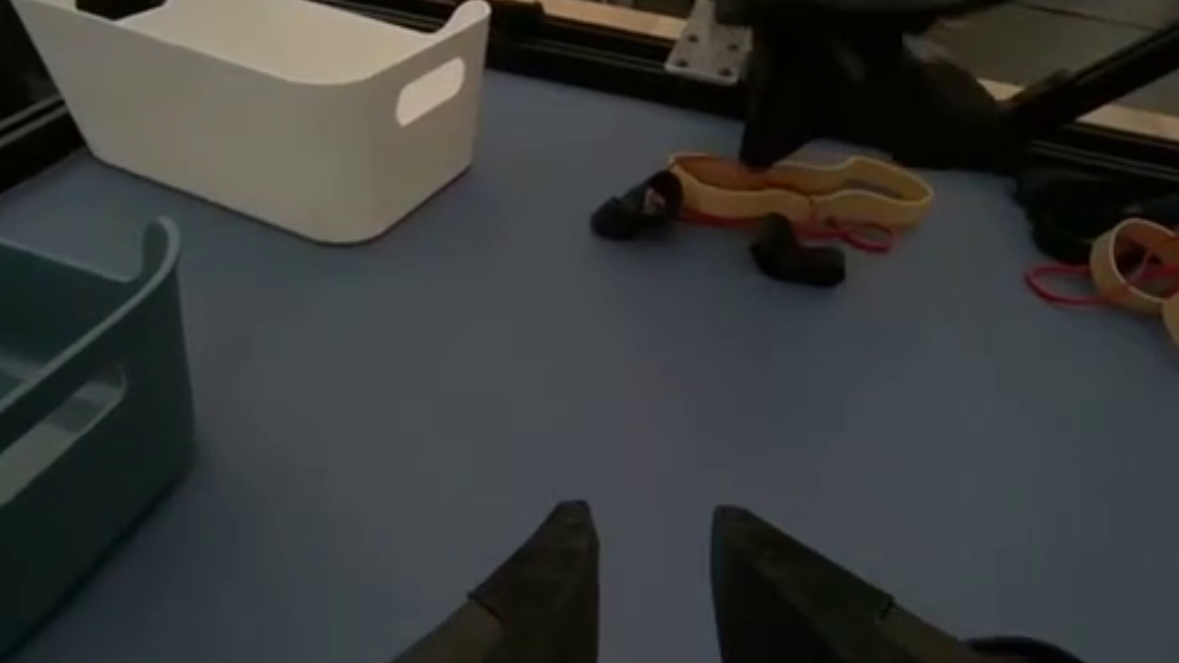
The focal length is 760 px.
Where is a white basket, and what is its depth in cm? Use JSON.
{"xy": [256, 96], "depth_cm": 30.7}
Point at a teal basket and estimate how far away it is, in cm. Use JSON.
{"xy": [15, 359], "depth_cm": 27.9}
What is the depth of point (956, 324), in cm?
36.7
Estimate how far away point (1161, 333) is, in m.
0.379
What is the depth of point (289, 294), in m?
0.330
